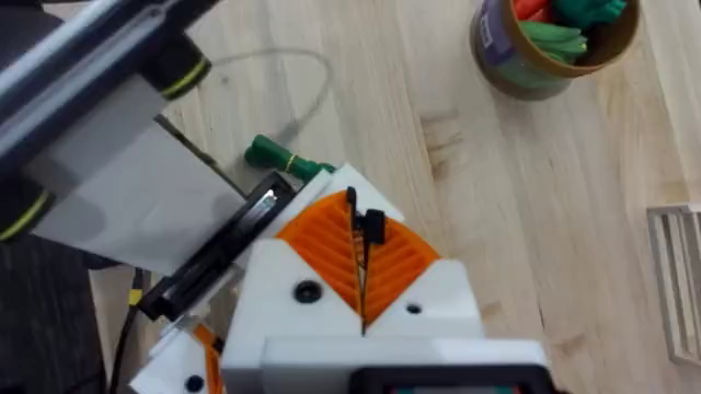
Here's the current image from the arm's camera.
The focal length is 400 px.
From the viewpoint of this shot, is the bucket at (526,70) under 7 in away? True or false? False.
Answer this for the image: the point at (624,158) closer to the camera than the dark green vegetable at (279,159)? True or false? False.
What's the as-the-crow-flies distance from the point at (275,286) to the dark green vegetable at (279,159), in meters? 0.270 m.
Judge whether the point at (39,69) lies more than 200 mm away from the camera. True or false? False.
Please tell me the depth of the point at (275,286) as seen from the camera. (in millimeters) 140 mm.
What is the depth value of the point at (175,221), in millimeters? 186 mm.
